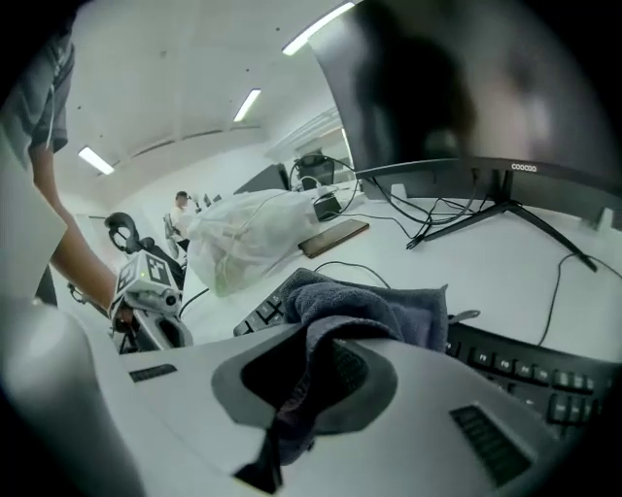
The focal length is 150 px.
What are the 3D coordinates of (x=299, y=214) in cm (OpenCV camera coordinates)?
(-2.7, -8.5, 32.8)

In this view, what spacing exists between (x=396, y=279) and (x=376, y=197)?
32.1 cm

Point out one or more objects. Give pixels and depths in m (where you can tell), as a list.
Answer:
- keyboard (525, 374)
- cloth (374, 312): 0.087 m

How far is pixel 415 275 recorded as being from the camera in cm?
16.2

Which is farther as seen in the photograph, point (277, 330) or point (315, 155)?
point (315, 155)

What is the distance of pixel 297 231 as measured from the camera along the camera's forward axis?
32.6 centimetres

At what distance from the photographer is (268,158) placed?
4.156 meters

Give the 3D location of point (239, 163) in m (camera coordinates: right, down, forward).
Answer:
(-2.110, -2.572, 3.677)

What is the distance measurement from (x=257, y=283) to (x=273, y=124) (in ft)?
16.315

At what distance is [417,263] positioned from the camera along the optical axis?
6.95 inches

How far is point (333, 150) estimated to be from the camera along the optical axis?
330.4 cm

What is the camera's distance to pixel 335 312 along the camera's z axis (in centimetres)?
9.1

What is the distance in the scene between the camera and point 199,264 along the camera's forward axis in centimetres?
25.8

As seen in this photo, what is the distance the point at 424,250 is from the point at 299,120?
424.1 cm

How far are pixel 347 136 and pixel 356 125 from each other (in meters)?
0.029

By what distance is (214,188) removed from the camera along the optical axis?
3.370 meters

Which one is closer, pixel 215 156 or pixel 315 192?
pixel 315 192

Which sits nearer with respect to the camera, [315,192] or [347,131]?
[347,131]
